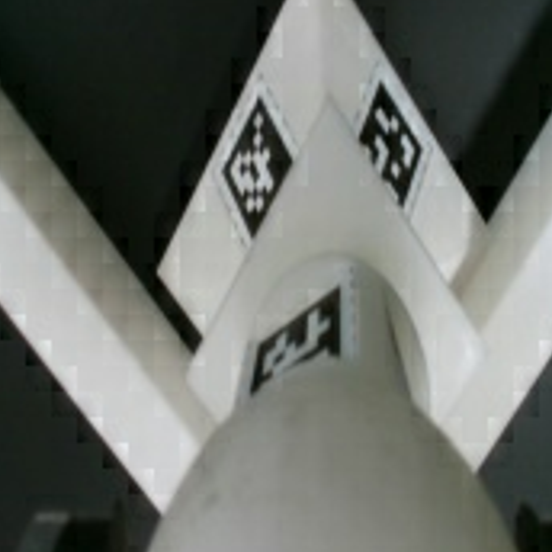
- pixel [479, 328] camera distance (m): 0.162
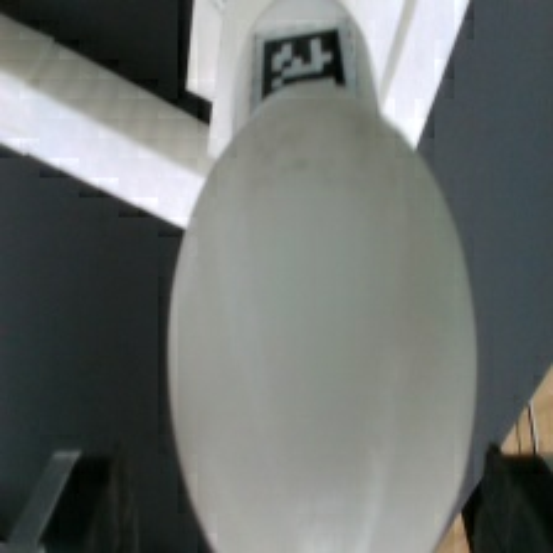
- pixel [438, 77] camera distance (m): 0.167
